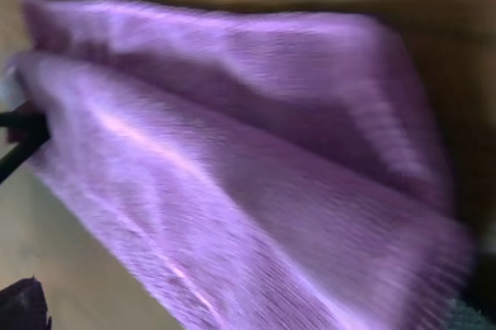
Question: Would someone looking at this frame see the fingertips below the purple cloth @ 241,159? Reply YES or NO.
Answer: YES.

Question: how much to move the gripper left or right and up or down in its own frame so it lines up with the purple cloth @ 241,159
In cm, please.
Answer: 0.2cm right, then 2.2cm up.

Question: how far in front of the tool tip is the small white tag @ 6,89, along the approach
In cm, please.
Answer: 20.8cm.

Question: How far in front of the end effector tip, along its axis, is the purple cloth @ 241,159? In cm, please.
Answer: 3.6cm.

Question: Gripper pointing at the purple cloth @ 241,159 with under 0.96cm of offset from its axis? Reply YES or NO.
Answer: NO.

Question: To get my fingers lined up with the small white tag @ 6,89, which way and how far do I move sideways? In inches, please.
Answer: 6.3in left.

